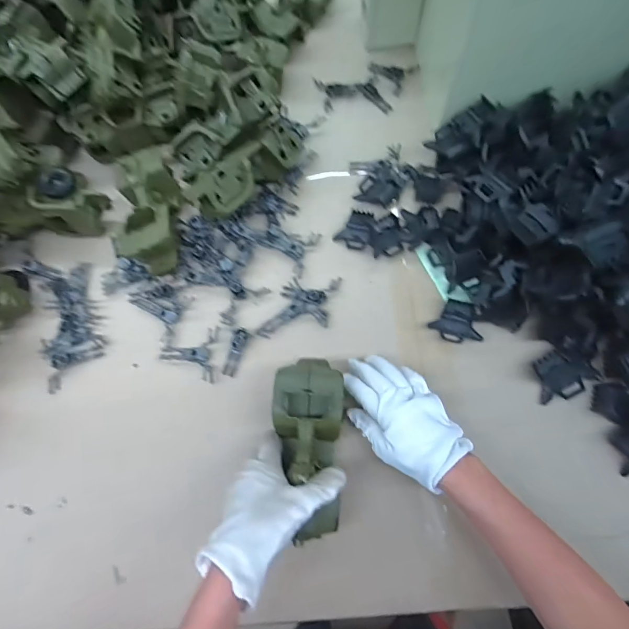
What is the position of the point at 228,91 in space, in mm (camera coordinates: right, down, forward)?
(-113, -294, 511)

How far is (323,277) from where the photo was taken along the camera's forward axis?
546mm

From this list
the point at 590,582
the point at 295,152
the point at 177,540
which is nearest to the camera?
the point at 590,582

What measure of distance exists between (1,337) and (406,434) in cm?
53.7

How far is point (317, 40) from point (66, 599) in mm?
884

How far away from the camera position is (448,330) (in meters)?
0.503

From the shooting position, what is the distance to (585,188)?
42.9 cm

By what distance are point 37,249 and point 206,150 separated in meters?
0.293

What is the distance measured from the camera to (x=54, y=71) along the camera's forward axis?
517mm

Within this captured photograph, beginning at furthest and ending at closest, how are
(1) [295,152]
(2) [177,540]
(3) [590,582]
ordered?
(1) [295,152]
(2) [177,540]
(3) [590,582]

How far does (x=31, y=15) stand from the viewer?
1.825 feet

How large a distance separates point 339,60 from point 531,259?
47.1cm

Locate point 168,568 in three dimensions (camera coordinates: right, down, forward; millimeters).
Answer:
(-163, 283, 434)

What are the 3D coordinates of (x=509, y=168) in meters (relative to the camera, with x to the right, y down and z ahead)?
(0.256, -0.192, 0.510)

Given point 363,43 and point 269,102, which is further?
point 363,43

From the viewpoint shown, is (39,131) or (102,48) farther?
(39,131)

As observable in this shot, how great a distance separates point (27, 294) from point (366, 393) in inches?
19.36

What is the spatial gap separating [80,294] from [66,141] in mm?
267

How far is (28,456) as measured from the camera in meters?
0.491

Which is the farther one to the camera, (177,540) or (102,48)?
(102,48)

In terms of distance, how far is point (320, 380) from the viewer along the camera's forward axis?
0.433 metres

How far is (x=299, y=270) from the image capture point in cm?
53.9

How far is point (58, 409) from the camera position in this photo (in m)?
0.508
